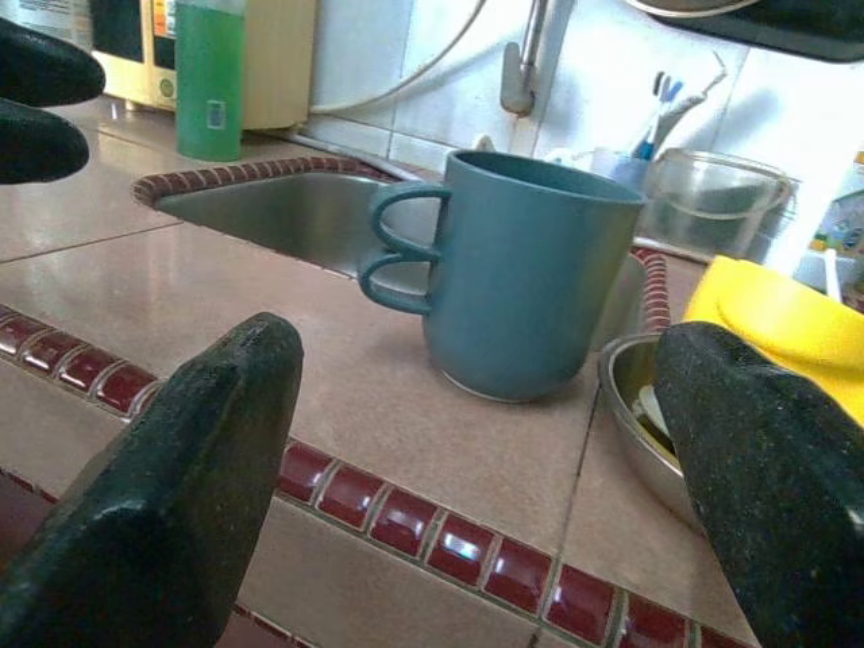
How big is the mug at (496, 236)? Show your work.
Real span ≈ 11.1 cm
Endpoints: (455, 382), (519, 157)
Apparent span = √((519 - 455)² + (382 - 157)²) = 234 px
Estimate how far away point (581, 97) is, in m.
0.64
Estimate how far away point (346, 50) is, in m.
0.72
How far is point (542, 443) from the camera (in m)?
0.22
